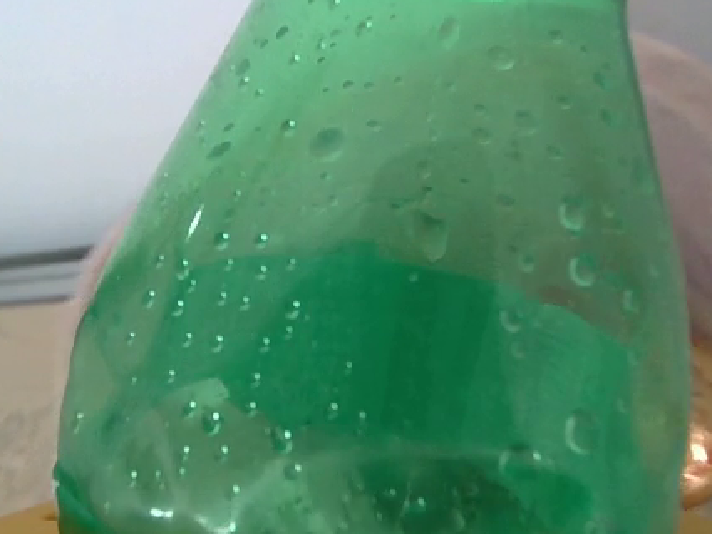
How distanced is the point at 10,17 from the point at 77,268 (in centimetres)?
27.1

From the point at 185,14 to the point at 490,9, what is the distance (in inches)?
17.56

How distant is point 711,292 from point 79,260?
67.8 cm

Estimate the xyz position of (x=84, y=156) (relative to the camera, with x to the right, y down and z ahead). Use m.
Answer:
(-0.257, -0.105, 0.622)

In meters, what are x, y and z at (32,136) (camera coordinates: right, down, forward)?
(-0.298, -0.120, 0.603)

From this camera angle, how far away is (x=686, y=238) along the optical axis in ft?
0.83

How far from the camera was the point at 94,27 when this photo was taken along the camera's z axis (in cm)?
48.7

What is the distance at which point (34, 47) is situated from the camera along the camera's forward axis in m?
0.51

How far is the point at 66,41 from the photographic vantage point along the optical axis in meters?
0.50

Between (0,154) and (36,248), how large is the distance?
0.18m

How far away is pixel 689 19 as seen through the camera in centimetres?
44.7

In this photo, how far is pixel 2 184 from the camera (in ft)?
2.21

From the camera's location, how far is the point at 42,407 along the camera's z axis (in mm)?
597

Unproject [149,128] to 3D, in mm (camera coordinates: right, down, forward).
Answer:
(-182, -122, 579)

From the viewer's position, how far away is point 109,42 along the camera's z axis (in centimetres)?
49.9

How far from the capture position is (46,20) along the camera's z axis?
0.49 metres
